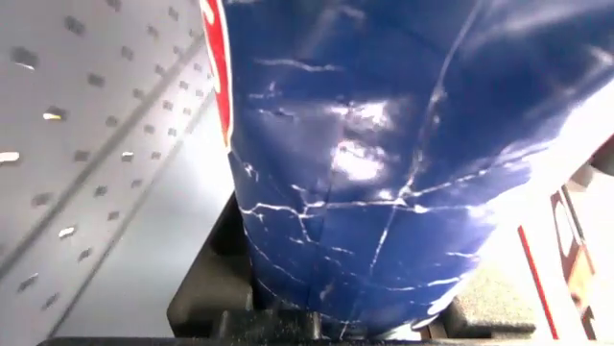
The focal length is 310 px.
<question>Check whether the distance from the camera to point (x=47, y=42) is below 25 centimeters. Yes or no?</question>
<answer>Yes</answer>
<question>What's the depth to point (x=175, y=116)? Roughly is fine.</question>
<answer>22 centimeters</answer>
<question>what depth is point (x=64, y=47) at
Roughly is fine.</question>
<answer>12 centimeters</answer>
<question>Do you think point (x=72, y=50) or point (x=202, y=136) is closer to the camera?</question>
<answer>Point (x=72, y=50)</answer>
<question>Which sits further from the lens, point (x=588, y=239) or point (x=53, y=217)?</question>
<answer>Point (x=588, y=239)</answer>
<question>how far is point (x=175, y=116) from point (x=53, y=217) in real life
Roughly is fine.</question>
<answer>11 centimeters</answer>
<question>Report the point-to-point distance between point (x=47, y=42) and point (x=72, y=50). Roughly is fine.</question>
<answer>1 centimeter</answer>
